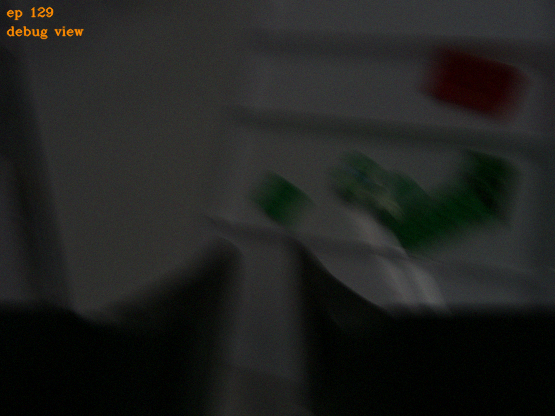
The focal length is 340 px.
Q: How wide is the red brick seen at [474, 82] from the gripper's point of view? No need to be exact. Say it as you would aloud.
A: thirty-nine millimetres
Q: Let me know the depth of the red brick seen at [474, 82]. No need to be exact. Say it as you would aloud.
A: two hundred eighty-two millimetres
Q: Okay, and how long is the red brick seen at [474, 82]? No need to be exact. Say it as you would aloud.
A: sixty-four millimetres
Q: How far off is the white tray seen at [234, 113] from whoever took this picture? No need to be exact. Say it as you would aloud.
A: three hundred eleven millimetres
